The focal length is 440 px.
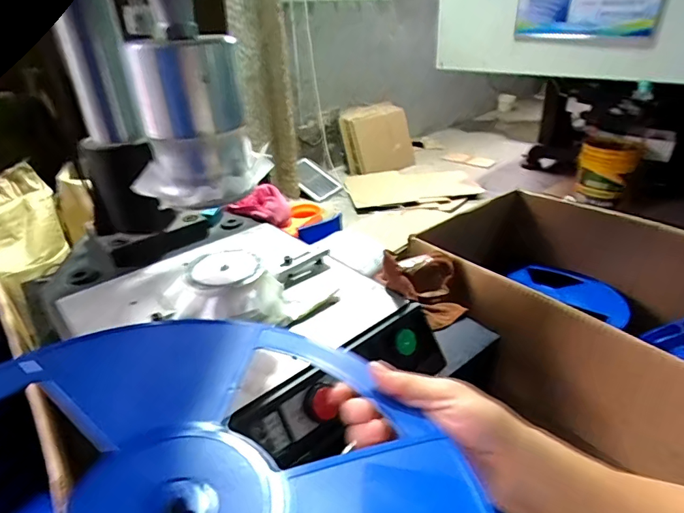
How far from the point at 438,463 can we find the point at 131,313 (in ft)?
1.628

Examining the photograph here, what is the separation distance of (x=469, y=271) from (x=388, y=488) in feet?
1.820

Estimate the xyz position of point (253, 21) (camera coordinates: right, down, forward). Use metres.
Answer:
(-0.514, -1.368, 2.543)

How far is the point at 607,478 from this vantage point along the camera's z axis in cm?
30.7

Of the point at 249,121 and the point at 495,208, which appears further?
the point at 249,121

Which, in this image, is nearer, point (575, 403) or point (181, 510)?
point (181, 510)

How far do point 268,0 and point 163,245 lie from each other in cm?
193.3

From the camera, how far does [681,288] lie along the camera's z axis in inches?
34.16

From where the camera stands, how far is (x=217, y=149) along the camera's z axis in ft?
1.582

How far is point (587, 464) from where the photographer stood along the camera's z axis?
0.307 meters

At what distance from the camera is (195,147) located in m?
0.469

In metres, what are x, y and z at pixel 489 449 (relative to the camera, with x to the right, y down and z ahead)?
(0.094, 0.123, 0.280)

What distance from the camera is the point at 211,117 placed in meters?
0.465

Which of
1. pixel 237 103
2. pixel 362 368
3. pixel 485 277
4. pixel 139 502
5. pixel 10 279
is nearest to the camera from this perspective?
pixel 139 502

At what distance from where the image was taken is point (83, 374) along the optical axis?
0.286 m

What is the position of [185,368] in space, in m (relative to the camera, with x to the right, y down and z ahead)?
(-0.112, 0.080, 0.312)

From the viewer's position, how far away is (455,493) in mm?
241

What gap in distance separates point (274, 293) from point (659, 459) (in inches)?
21.58

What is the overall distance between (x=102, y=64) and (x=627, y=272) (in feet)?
3.408

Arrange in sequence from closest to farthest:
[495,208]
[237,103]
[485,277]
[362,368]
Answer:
[362,368] < [237,103] < [485,277] < [495,208]

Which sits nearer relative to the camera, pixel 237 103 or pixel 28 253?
pixel 237 103

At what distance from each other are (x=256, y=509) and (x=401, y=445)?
9.3 centimetres

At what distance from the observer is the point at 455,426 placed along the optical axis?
28.4 centimetres
